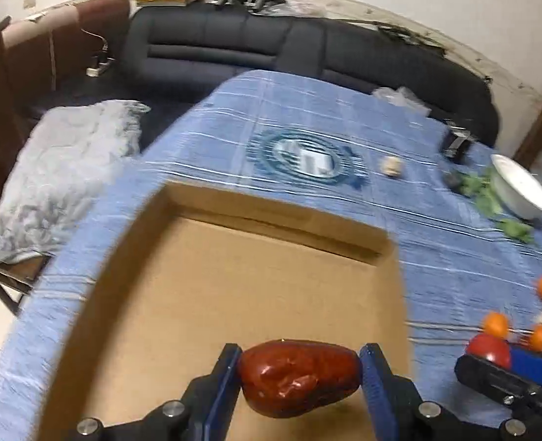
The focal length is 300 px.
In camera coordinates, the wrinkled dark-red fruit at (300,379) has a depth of 3.5 inches.
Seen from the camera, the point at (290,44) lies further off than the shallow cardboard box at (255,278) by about 34.5 inches.
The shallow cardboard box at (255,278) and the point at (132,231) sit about 3.9 inches from each other.
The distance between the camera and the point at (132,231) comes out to 8.1 inches.
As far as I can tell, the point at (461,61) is 44.0 inches from the camera.
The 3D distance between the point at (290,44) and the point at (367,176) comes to 39.6 inches.
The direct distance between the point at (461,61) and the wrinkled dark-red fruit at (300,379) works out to 63.6 inches.
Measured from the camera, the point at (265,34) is 43.1 inches away.
